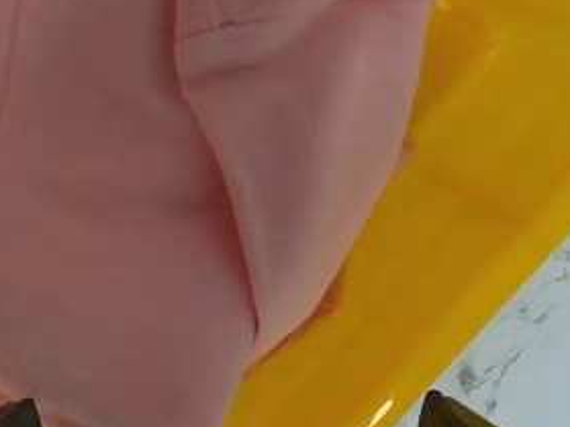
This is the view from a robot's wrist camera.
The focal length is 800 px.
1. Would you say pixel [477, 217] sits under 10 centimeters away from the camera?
no
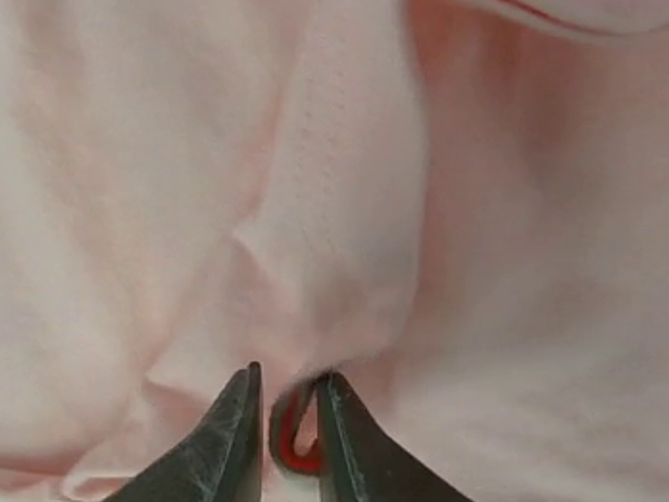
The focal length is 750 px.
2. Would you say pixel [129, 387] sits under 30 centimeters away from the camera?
yes
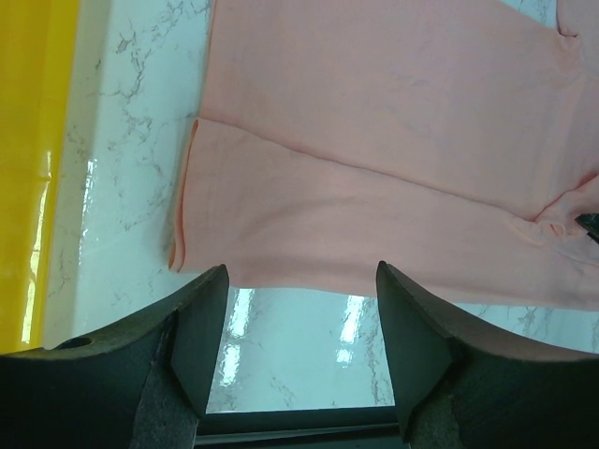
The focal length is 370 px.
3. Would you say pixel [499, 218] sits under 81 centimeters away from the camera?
yes
